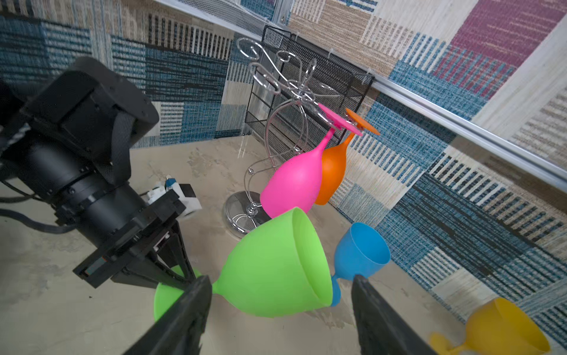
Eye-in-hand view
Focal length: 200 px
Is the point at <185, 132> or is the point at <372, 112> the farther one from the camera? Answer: point at <185, 132>
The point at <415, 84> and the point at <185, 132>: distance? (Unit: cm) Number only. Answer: 72.5
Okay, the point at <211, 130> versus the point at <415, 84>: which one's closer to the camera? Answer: point at <415, 84>
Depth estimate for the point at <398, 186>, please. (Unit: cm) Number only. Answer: 59.2
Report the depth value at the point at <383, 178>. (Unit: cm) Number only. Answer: 61.3
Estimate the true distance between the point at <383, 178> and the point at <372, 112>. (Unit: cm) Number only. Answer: 19.1
